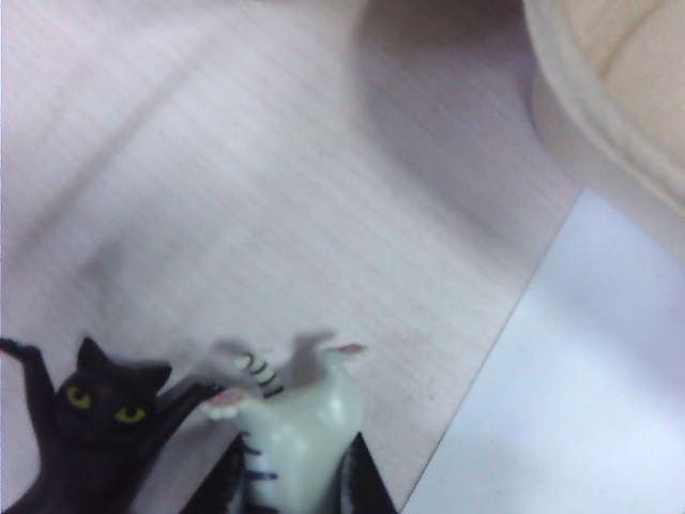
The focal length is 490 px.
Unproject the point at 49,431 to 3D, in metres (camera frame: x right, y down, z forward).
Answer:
(-0.054, 0.032, 0.088)

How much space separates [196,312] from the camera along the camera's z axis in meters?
0.109

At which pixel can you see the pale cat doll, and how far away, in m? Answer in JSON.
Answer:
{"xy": [300, 428], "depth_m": 0.088}

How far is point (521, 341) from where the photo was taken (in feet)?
0.351

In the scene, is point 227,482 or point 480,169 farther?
point 480,169

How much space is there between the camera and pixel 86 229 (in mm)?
112

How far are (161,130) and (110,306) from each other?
0.042m

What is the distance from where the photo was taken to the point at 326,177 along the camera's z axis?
0.112 m

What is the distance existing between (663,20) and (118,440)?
14.5 centimetres

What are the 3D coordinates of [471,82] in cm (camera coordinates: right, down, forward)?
(2.8, -4.0, 11.3)

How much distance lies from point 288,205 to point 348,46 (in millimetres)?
40

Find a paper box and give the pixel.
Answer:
[610, 96]

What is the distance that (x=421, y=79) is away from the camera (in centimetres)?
11.4

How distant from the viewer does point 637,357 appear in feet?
0.348

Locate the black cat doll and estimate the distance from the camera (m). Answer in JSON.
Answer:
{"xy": [91, 428], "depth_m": 0.088}

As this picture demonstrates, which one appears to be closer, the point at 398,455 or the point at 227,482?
the point at 227,482

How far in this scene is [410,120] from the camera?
0.113m

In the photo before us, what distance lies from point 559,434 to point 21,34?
155 mm

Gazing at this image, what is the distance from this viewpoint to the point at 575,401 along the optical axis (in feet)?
0.346
